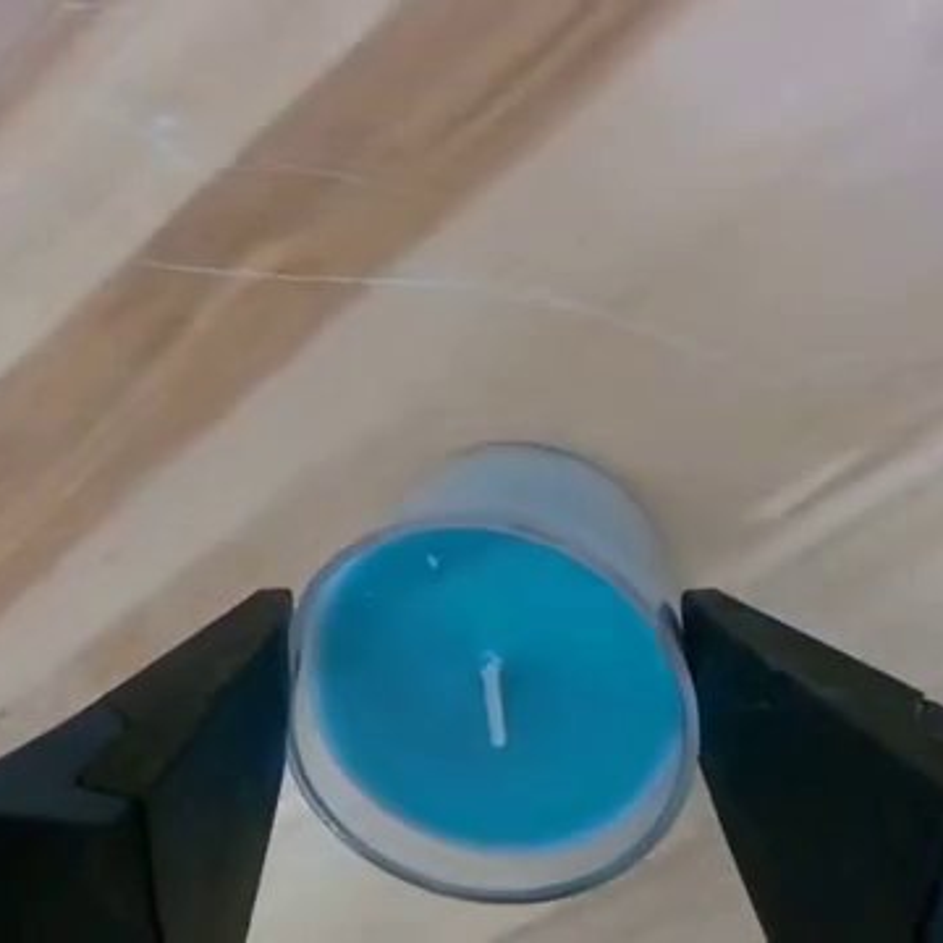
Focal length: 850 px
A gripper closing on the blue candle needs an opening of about 0.04m.
